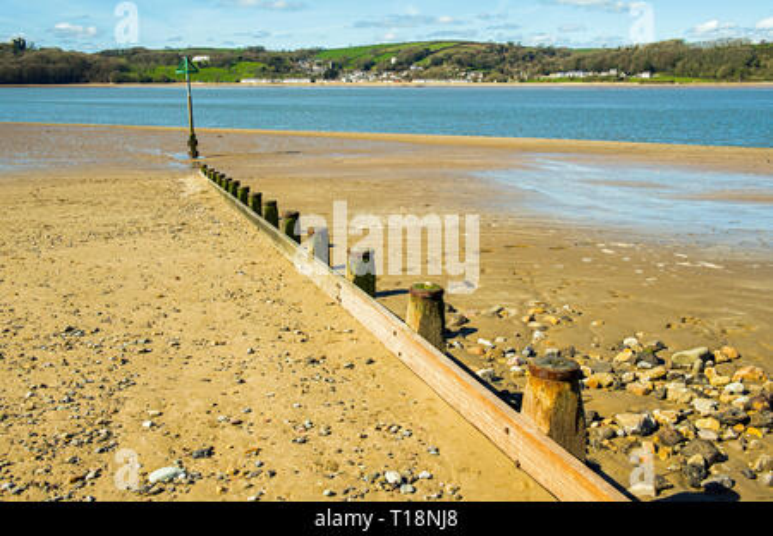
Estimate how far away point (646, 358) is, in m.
6.85
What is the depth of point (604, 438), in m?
5.36
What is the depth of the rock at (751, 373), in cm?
647.3
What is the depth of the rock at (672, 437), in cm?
528.1
